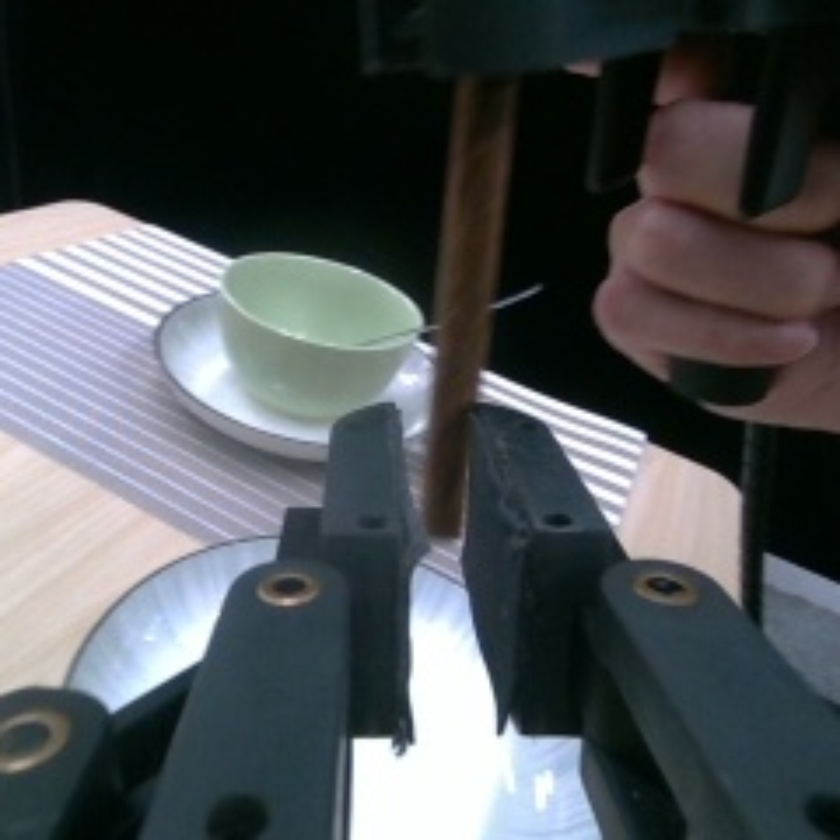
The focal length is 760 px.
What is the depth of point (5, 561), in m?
0.32
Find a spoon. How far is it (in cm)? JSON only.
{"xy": [407, 330], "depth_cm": 46.1}
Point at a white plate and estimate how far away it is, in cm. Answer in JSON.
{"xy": [274, 432], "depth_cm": 39.9}
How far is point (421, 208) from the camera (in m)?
1.25
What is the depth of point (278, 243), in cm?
138.2
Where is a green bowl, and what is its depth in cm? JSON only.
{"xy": [313, 309], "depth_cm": 49.2}
